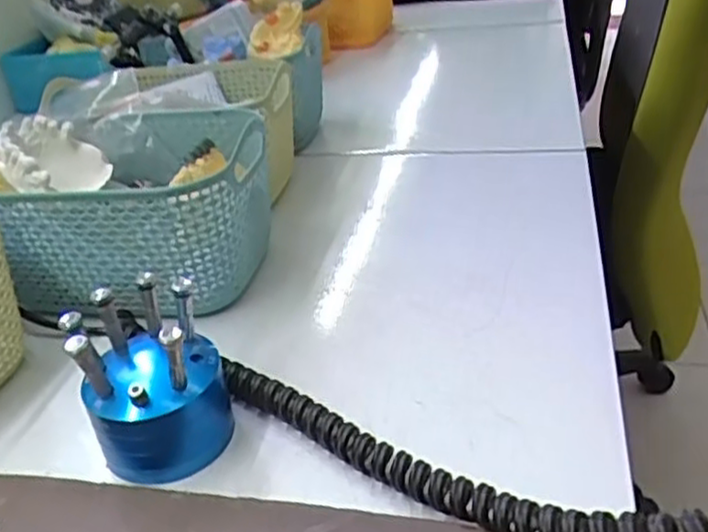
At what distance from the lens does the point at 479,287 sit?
16.01 inches

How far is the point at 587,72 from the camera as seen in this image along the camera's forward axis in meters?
1.558

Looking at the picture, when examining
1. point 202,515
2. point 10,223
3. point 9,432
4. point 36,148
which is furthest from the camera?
point 36,148

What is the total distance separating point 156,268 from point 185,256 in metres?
0.020

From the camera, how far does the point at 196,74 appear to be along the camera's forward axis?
53.3 cm

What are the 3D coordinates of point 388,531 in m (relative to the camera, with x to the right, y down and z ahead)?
(0.013, 0.097, 0.267)

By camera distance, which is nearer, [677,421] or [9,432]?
[9,432]

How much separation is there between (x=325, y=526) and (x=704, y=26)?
2.475 feet

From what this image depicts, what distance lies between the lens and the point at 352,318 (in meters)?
0.392

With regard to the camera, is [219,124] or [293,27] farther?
[293,27]

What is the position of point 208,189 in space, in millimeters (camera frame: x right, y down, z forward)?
(-71, -38, 354)

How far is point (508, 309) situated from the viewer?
37.8cm

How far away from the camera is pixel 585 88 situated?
1.618 metres

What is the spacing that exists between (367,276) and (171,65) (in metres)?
0.250

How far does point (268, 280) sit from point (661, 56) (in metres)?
0.582

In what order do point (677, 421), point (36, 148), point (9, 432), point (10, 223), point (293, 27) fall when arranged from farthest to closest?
point (677, 421) > point (293, 27) > point (36, 148) > point (10, 223) > point (9, 432)

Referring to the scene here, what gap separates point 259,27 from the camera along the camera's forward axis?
22.84 inches

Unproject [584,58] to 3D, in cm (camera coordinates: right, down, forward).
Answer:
(46.8, -42.2, 151.6)

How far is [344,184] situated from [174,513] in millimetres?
310

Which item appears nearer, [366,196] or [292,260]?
[292,260]

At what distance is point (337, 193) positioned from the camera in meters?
0.530

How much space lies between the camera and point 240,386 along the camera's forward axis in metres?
0.332

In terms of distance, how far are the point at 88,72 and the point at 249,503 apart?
0.575 m
